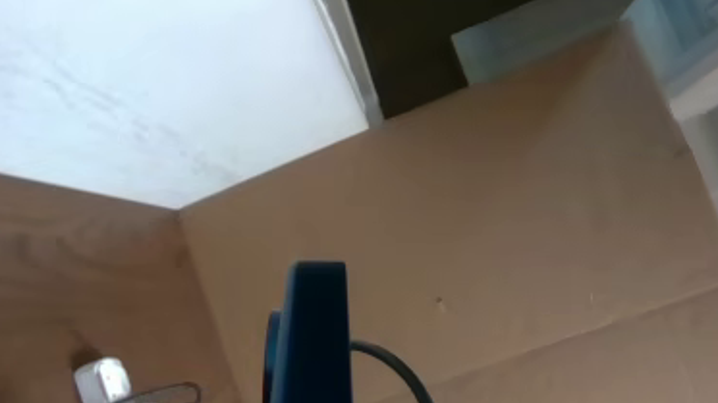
<question>Find the distance between the spot at (x=373, y=56) and the camera. [metres]</question>
<answer>0.939 m.</answer>
<question>Compared to the spot at (x=305, y=0), how much farther from the lens is the spot at (x=707, y=37), in metres?</question>
<answer>2.299 m.</answer>
<question>How far off is the spot at (x=423, y=51) from the spot at (x=66, y=332), in metres?</question>
<answer>0.696 m.</answer>
<question>Order the spot at (x=423, y=51) and the spot at (x=188, y=162) by distance to the camera: which is closest?</question>
<answer>The spot at (x=188, y=162).</answer>
